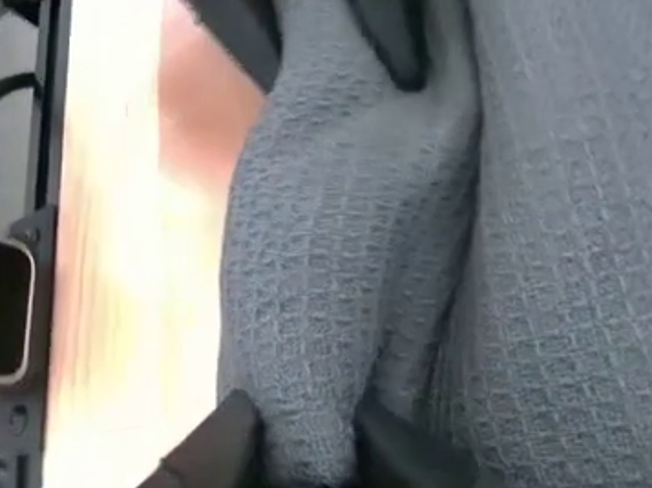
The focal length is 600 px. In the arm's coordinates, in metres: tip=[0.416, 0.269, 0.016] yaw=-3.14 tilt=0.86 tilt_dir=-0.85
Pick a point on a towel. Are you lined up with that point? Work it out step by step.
Towel: at (610, 253)
Spot straight below the gripper: (307, 410)
Offset right in the image ≈ 0.050 m
Offset up in the image ≈ 0.025 m
Image right, in the arm's axes = (cos(yaw), sin(yaw)) = (cos(-3.14), sin(-3.14)) = (-1.000, -0.002)
Image up, in the arm's axes = (-sin(yaw), cos(yaw)) = (0.002, -1.000)
Move = offset right * image right + offset up * image up = 0.050 * (-1.000, -0.002) + 0.025 * (0.002, -1.000) = (-0.050, -0.025) m
Target = tip + move = (0.416, 0.269) + (-0.050, -0.025) = (0.366, 0.244) m
Distance to move = sqrt((-0.050)^2 + (-0.025)^2) = 0.056 m
Lined up (within 0.02 m)? 0.056 >= 0.02, so no
